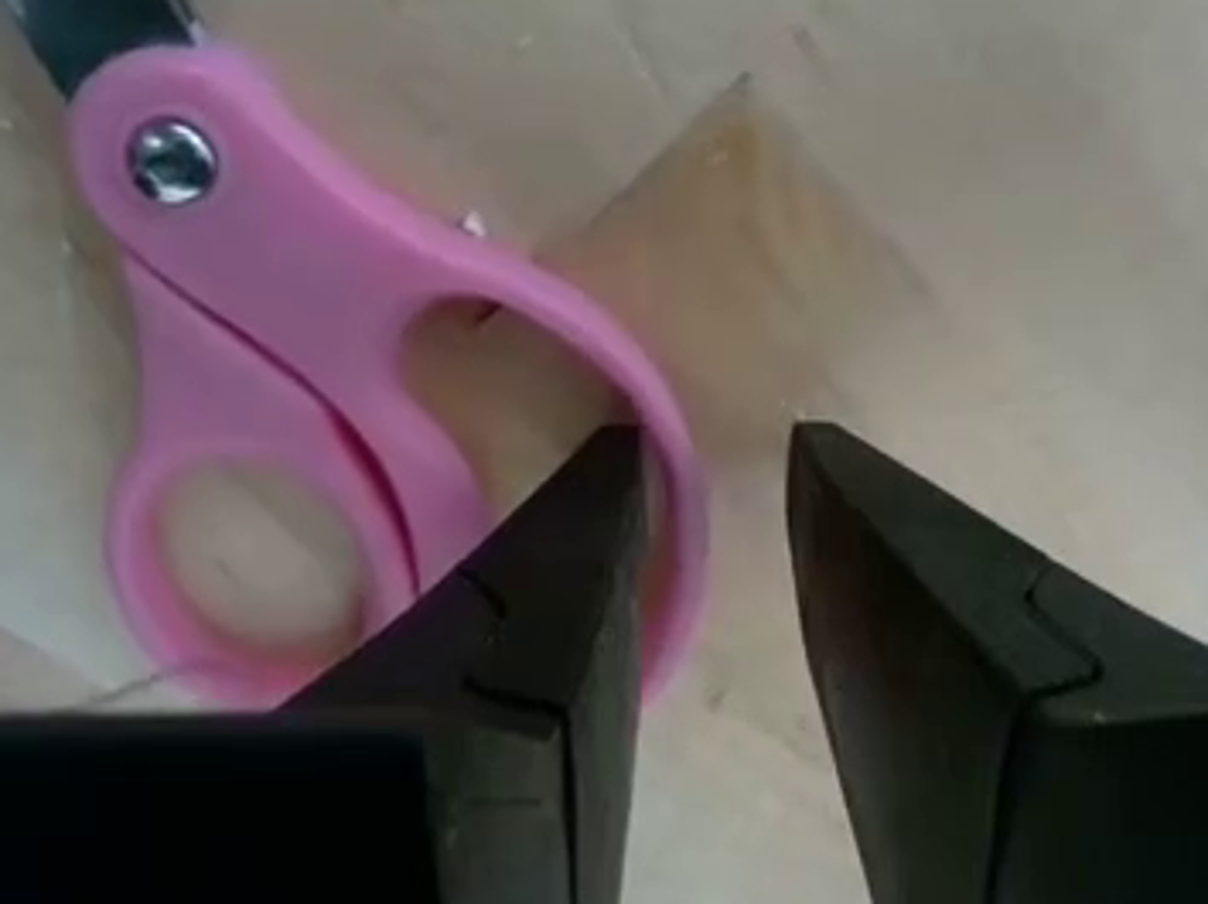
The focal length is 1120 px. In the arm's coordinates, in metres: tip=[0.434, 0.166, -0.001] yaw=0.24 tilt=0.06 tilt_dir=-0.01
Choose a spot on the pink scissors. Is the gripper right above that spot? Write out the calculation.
Pink scissors: pixel (288, 267)
Where the gripper would land: (734, 452)
Error right in the image ≈ -0.042 m
Error up in the image ≈ 0.024 m
Image right, in the arm's axes = (cos(yaw), sin(yaw)) = (cos(0.24), sin(0.24)) = (0.971, 0.238)
Image up, in the arm's axes = (-sin(yaw), cos(yaw)) = (-0.238, 0.971)
Move = error right · image right + error up · image up = -0.042 · (0.971, 0.238) + 0.024 · (-0.238, 0.971) = (-0.046, 0.013) m
Goal = tip + move = (0.434, 0.166) + (-0.046, 0.013) = (0.388, 0.179) m
Distance to move = √((-0.046)² + 0.013²) = 0.048 m
Lined up (within 0.02 m)? 0.048 ≥ 0.02, so no
